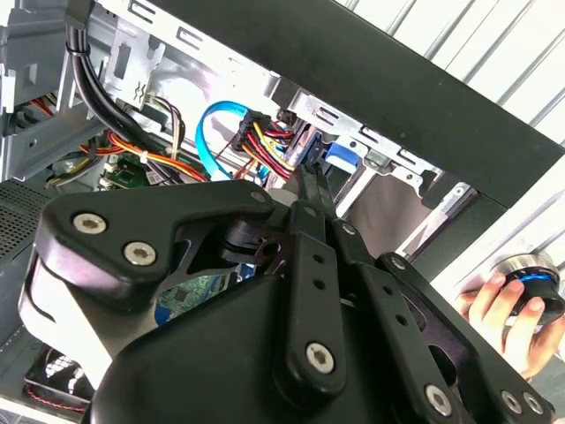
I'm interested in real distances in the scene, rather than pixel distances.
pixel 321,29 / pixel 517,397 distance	13.7 cm.
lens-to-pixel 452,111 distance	15.1 cm.
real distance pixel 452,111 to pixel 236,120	22.7 cm.
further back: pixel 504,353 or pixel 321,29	Pixel 504,353.
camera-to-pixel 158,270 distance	7.1 cm.
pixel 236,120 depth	34.0 cm.
